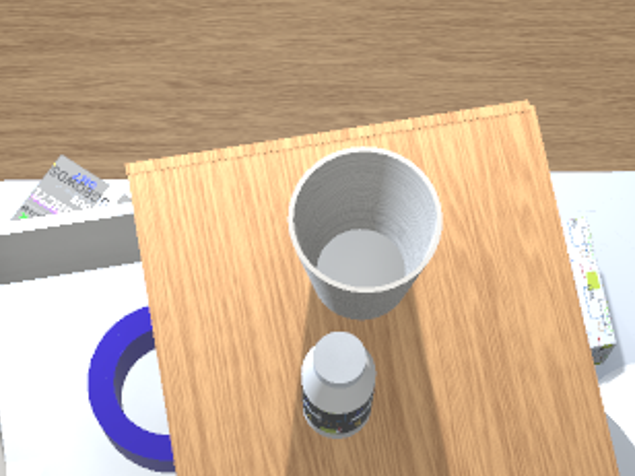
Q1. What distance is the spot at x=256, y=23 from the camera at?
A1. 90.7 inches

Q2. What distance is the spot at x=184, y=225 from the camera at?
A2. 42.5 inches

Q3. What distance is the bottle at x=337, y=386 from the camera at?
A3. 36.6 inches

